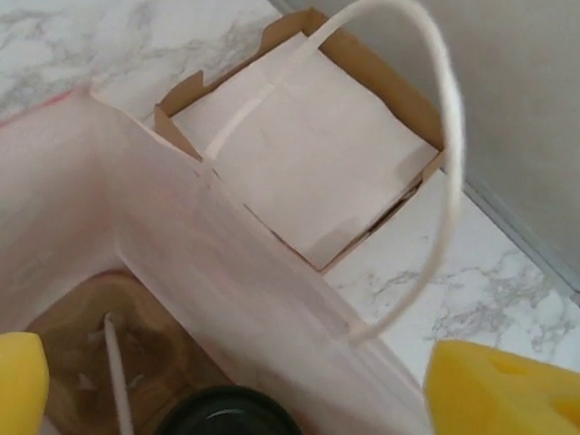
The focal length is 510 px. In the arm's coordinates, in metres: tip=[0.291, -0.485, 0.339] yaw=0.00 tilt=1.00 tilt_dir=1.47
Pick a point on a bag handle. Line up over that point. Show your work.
Bag handle: pixel (453, 160)
Spot straight below the gripper: (184, 425)
Offset right in the picture ≈ 0.042 m
Offset up in the picture ≈ 0.039 m
Picture right, in the arm's axes = (cos(yaw), sin(yaw)) = (cos(0.00), sin(0.00)) = (1.000, 0.000)
Picture up, in the arm's axes = (-sin(yaw), cos(yaw)) = (0.000, 1.000)
Move = offset right × picture right + offset up × picture up = 0.042 × (1.000, 0.000) + 0.039 × (0.000, 1.000) = (0.042, 0.039) m
New position = tip + move = (0.291, -0.485) + (0.042, 0.039) = (0.333, -0.446) m
Distance to move = √(0.042² + 0.039²) = 0.057 m
Already lined up (within 0.02 m)? 0.057 ≥ 0.02, so no
